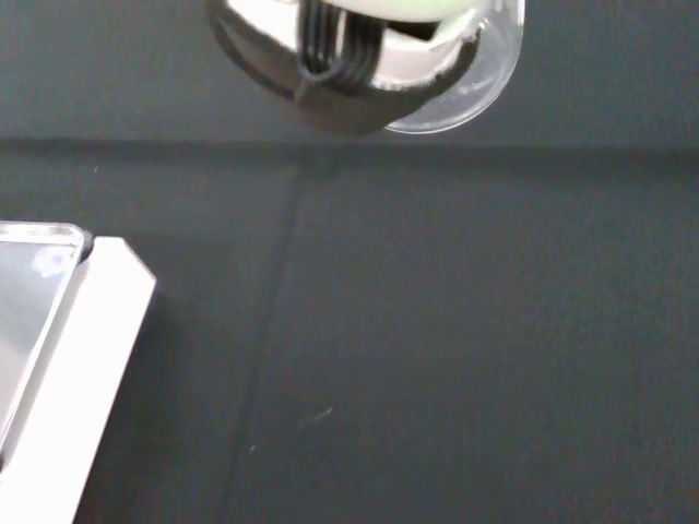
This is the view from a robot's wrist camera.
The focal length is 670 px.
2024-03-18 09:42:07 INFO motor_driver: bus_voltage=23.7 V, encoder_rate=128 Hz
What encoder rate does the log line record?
128 Hz
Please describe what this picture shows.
The picture shows a dark, creased surface with a white, box-like object bearing a grey panel at the left edge, and a partly visible item with black, white and clear parts at the top.
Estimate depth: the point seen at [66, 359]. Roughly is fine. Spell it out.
Fourteen inches
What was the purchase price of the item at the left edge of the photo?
The photo cannot show that.
